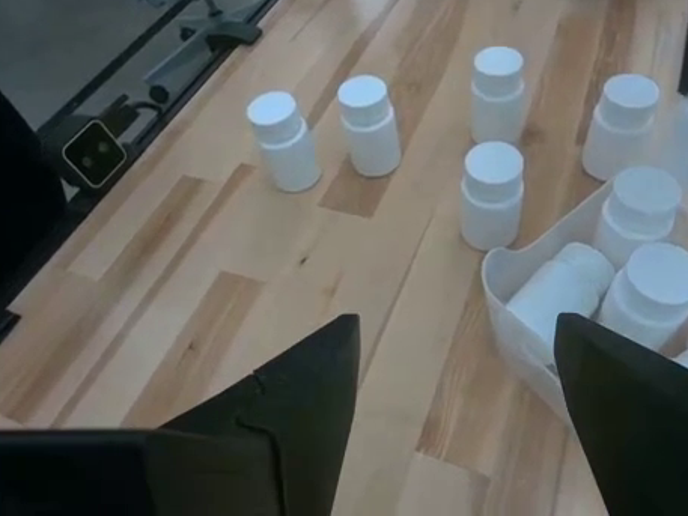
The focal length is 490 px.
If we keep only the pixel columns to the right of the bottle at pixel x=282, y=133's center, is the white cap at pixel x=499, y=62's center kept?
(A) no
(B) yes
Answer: B
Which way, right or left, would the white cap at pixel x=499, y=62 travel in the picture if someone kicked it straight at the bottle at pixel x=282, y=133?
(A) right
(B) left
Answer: B
